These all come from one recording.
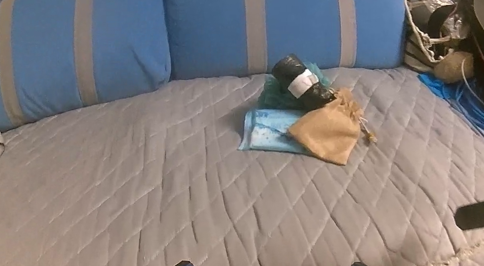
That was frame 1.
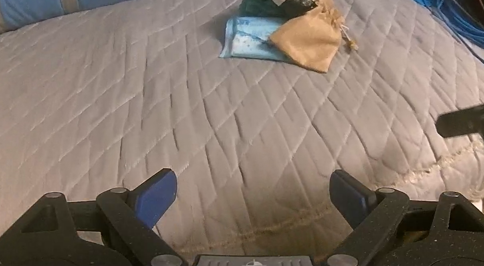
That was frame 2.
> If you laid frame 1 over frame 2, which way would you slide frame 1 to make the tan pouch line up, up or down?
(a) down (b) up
b
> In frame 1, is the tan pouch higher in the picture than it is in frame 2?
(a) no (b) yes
a
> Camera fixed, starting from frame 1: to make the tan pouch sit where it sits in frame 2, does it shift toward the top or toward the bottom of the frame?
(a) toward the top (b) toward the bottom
a
